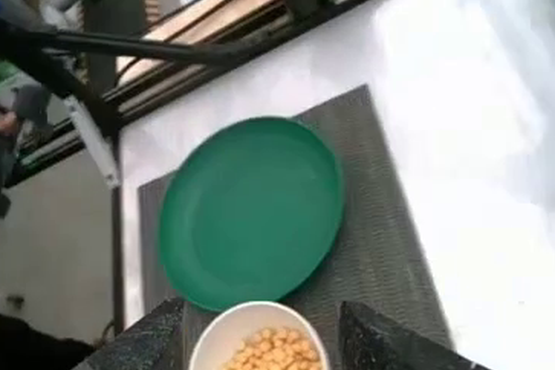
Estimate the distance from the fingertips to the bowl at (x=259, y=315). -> It measures 430 millimeters.
